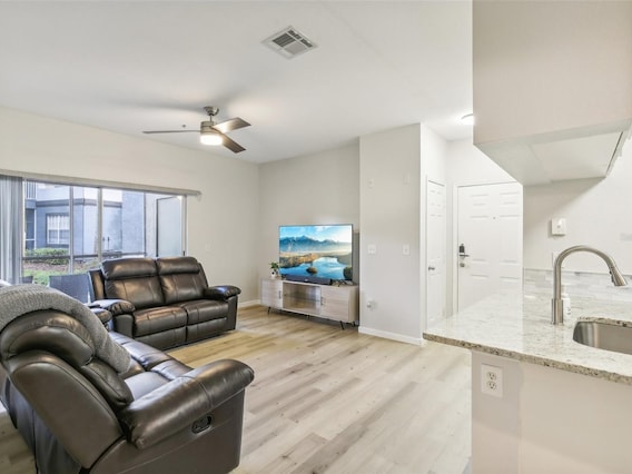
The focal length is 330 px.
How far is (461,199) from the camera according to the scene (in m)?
4.55

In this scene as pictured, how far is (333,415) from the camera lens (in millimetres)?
2373

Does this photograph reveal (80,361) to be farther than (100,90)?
No

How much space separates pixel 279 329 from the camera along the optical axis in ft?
14.7

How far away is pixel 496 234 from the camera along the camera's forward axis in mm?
4284

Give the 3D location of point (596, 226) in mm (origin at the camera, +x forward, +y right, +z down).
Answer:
(2246, 1849, -69)

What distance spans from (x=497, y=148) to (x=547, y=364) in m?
0.86

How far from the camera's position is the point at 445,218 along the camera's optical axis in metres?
4.61

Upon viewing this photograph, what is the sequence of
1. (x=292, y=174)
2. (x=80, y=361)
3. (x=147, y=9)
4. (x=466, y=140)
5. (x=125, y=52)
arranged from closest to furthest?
1. (x=80, y=361)
2. (x=147, y=9)
3. (x=125, y=52)
4. (x=466, y=140)
5. (x=292, y=174)

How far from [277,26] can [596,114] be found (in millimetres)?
1847

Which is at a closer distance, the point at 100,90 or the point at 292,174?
the point at 100,90

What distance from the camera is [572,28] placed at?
3.91 ft

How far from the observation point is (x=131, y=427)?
128 cm

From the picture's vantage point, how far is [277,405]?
2498mm

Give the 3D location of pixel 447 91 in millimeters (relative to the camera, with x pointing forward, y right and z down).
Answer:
(3125, 1226, -1356)

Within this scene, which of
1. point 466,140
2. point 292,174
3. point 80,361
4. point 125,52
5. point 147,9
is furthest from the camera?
point 292,174

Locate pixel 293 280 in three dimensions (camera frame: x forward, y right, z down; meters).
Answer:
(5.06, -0.36, 0.68)

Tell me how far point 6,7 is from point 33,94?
1.46 metres

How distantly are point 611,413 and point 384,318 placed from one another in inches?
125

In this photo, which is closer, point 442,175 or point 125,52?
point 125,52

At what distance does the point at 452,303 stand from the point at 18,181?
5.50 meters

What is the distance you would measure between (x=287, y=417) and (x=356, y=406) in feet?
1.76

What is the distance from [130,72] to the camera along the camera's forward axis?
2702 millimetres
